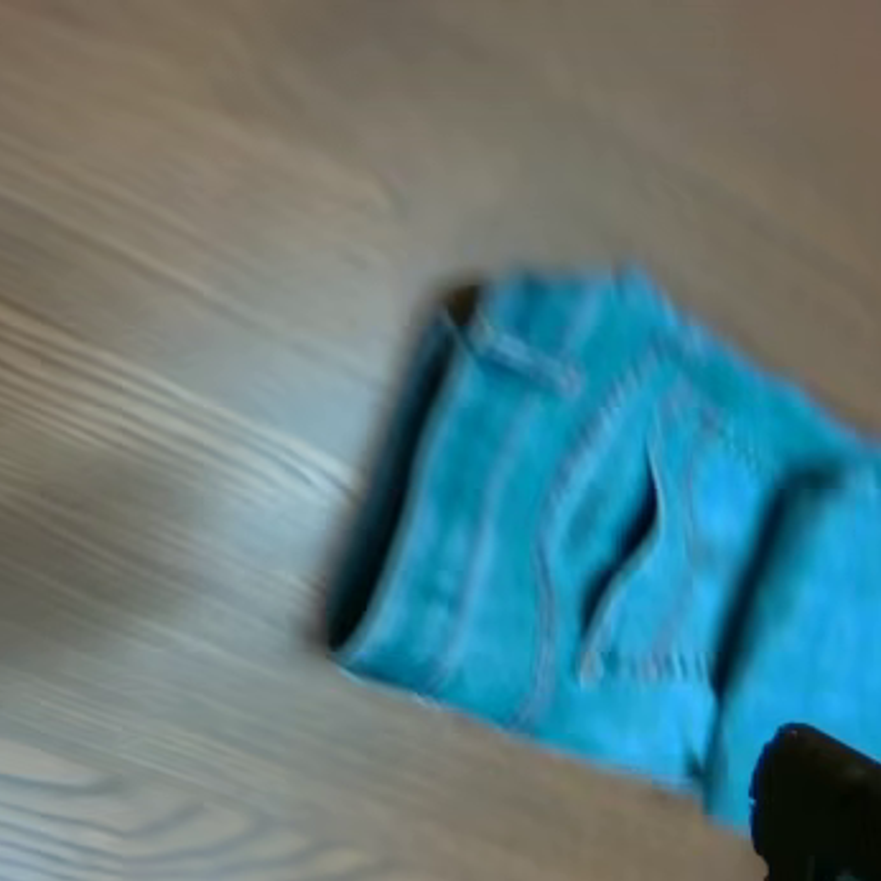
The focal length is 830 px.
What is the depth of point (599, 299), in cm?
35.7
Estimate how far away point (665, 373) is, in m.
0.375
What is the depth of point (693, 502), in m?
0.395
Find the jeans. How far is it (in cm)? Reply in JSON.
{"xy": [658, 574], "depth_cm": 38.8}
